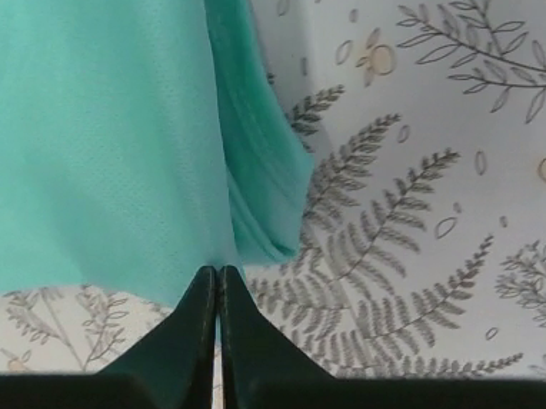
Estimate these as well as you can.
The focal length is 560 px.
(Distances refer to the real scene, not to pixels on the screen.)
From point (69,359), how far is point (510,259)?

That's roughly 18.3 centimetres.

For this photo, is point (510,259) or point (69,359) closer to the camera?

Point (510,259) is nearer the lens.

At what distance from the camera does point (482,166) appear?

It's about 16.4 centimetres away.

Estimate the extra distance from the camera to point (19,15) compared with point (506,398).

13.7 centimetres farther.

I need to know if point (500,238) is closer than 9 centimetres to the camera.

No.

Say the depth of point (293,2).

Around 15.9 centimetres.

